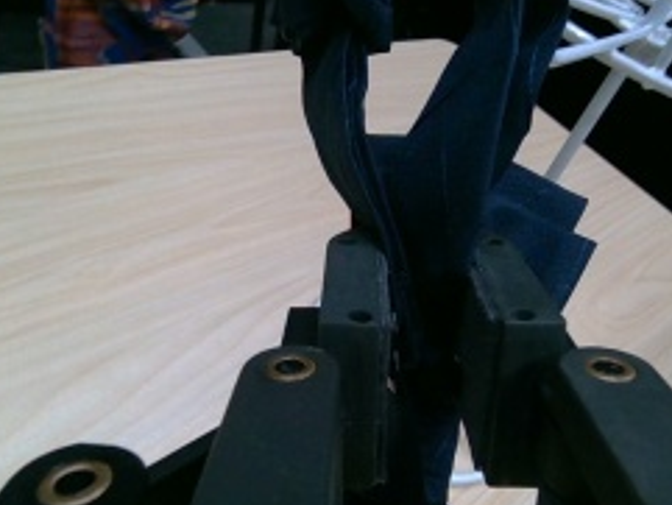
The surface at [232, 260] vs the surface at [525, 422]: is the first one farther from the camera? yes
Checking: how far is the surface at [104, 283] from my camera right now, in inches? Tell me briefly. 12.1 inches, roughly.
What depth does the camera see the cloth at [439, 154] at, in inches? Tell me briefly. 4.0 inches from the camera.
Can you tell if the surface at [567, 419] is more than 1.2 inches away from the camera? yes
